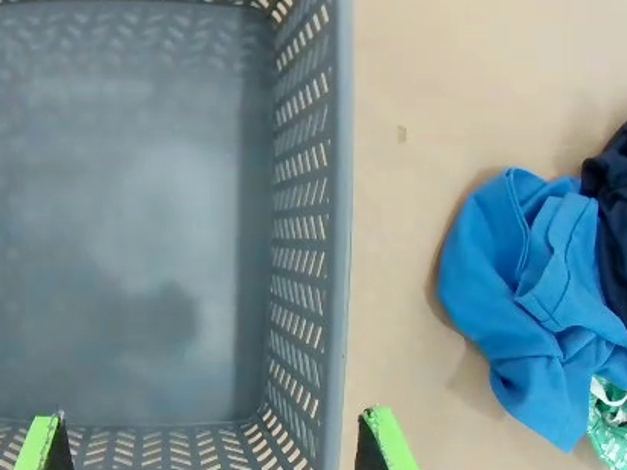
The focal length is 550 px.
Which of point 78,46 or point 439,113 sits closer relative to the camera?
point 78,46

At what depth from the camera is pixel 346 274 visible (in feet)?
0.794

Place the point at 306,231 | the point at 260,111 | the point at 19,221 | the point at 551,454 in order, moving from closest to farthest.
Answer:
the point at 306,231 → the point at 19,221 → the point at 260,111 → the point at 551,454

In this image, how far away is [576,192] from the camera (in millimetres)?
403

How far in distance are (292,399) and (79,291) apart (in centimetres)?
15.0

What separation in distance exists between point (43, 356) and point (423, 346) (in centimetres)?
26.3

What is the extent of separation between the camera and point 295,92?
30.4 cm

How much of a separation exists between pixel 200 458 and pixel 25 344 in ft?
0.441

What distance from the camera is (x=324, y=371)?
0.803 feet

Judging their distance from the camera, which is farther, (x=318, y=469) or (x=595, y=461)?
(x=595, y=461)

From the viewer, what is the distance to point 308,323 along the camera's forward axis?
0.885 feet

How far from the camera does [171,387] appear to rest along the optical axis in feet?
1.112

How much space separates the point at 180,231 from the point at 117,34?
0.136 metres

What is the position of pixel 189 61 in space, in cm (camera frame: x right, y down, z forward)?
(-7.8, -11.3, 33.9)

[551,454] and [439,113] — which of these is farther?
[551,454]

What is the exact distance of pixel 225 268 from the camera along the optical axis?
34.8 centimetres

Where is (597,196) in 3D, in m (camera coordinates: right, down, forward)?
(0.223, -0.032, 0.393)

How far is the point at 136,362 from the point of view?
0.333 m

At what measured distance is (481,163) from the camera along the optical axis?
1.317 feet

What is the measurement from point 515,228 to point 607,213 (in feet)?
0.276

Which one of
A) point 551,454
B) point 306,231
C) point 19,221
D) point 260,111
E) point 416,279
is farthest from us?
point 551,454

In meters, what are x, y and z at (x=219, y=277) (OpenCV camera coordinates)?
(-0.059, 0.027, 0.347)

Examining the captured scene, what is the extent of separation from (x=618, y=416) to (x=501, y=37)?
327mm
